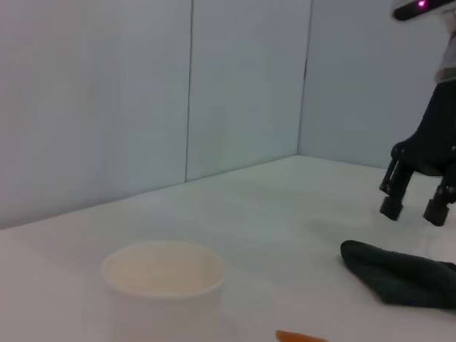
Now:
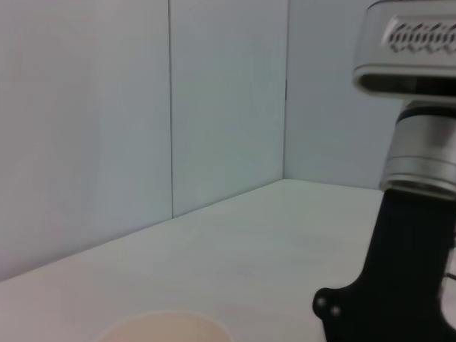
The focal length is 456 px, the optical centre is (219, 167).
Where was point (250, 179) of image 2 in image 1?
[263, 152]
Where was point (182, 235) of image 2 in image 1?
[194, 197]
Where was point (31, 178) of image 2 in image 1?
[55, 131]
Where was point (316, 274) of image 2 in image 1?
[318, 239]
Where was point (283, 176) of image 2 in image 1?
[297, 152]
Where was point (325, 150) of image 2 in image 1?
[340, 128]
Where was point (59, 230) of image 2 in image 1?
[79, 183]
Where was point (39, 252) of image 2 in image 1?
[59, 202]
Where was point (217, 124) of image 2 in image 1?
[235, 96]
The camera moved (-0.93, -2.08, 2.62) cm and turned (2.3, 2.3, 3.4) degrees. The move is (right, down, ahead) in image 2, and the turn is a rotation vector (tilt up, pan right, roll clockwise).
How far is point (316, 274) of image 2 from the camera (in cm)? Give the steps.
In image 1: (318, 239)
Lens distortion: small
With the camera's turn undone = (318, 239) rotated by (-2.3, -2.3, -3.4) degrees = (304, 252)
Parallax in y = 252 - 274 = -22 px
Pixels from centre = 252 - 167 = 85 px
Depth = (focal length * move down - pixels from centre * move ahead) / parallax = (456 * (-2.08) - 85 * 2.62) / (-22) = (-948.48 - 222.7) / (-22) = -1171.18 / (-22) = 53.2 cm
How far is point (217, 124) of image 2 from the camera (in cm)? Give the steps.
In image 1: (235, 96)
Lens distortion: small
With the camera's turn undone = (235, 96) rotated by (-2.3, -2.3, -3.4) degrees = (213, 114)
Parallax in y = 114 - 124 = -10 px
Pixels from centre = 114 - 167 = -53 px
Depth = (focal length * move down - pixels from centre * move ahead) / parallax = (456 * (-2.08) - (-53) * 2.62) / (-10) = (-948.48 - (-138.86)) / (-10) = -809.62 / (-10) = 81.0 cm
